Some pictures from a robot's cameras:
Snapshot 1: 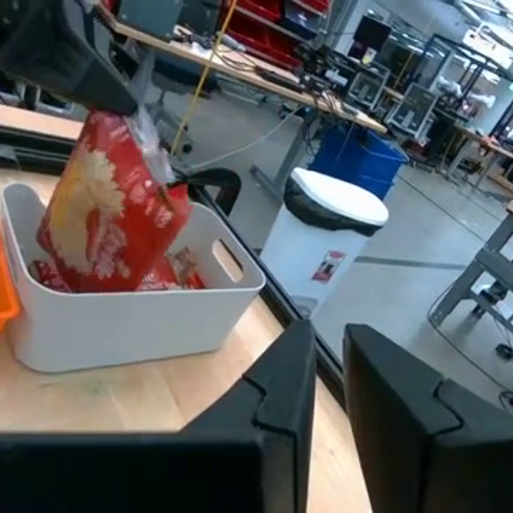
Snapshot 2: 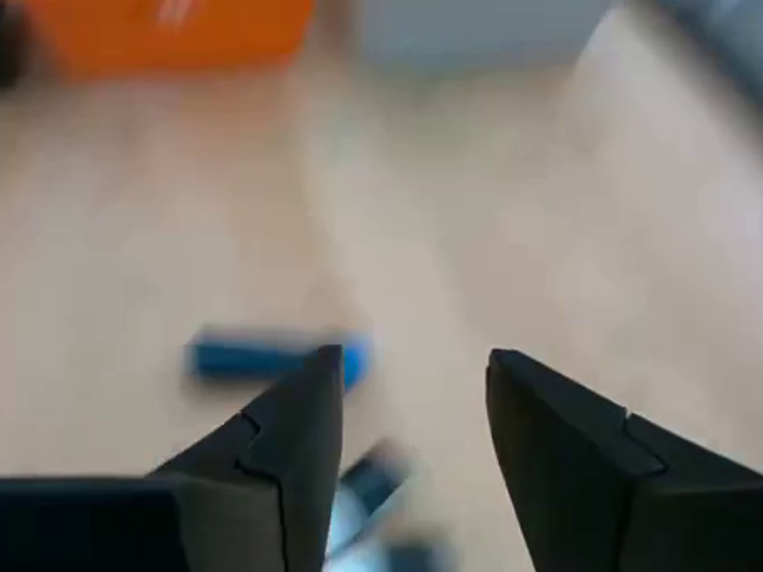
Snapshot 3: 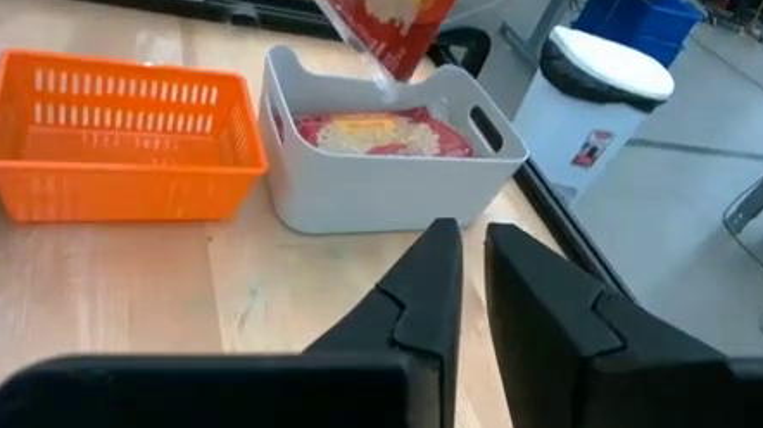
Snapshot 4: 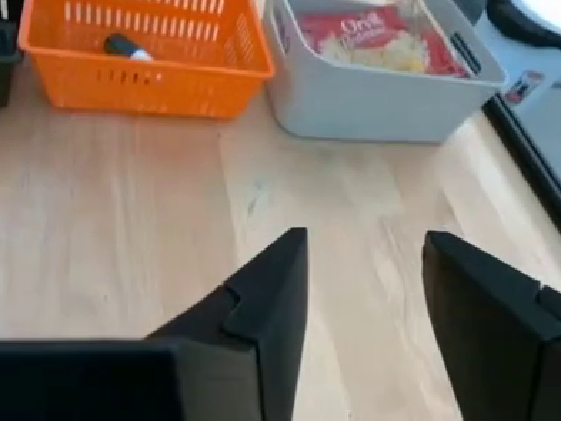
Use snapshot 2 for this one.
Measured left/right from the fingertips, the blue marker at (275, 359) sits 0.04 m left.
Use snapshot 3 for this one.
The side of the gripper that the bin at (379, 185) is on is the left.
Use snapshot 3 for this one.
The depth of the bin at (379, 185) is 0.38 m.
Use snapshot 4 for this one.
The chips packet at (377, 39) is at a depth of 0.40 m.
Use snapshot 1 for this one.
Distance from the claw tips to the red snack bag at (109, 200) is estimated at 0.24 m.
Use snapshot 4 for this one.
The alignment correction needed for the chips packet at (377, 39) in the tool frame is 0.04 m right and 0.02 m up.
